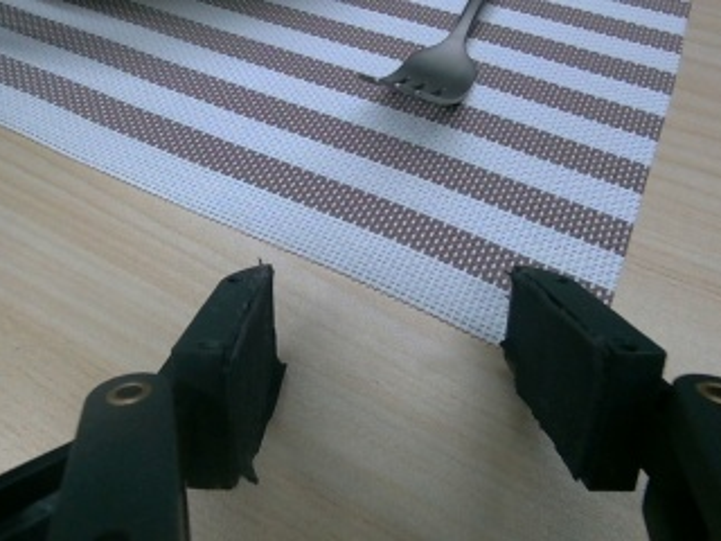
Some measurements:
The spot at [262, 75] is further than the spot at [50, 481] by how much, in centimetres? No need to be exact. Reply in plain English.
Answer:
Taking the spot at [50, 481] as the reference, the spot at [262, 75] is farther away by 10 cm.
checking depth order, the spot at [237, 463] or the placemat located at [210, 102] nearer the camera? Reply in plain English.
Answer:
Measured from the camera, the closer of the spot at [237, 463] and the placemat located at [210, 102] is the spot at [237, 463].
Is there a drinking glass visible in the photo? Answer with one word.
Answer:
No
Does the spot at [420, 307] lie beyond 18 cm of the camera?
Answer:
no
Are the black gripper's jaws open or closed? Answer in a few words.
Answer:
Open, with nothing between them
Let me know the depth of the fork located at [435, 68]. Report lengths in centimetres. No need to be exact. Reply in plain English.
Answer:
The camera sees the fork located at [435, 68] at a depth of 16 cm.
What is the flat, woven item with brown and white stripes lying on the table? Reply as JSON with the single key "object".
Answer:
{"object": "placemat"}
